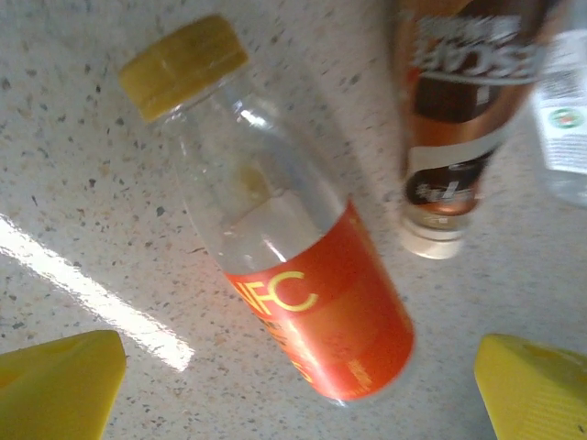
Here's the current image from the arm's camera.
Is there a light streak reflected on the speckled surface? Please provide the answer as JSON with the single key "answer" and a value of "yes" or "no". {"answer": "yes"}
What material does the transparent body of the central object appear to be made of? Clear plastic
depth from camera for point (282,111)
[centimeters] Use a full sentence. The camera is separated from point (282,111) by 15.6 cm.
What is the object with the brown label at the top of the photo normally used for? Holding a drink
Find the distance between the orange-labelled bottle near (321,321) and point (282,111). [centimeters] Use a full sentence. From the orange-labelled bottle near (321,321) to point (282,111) it is 9.0 cm.
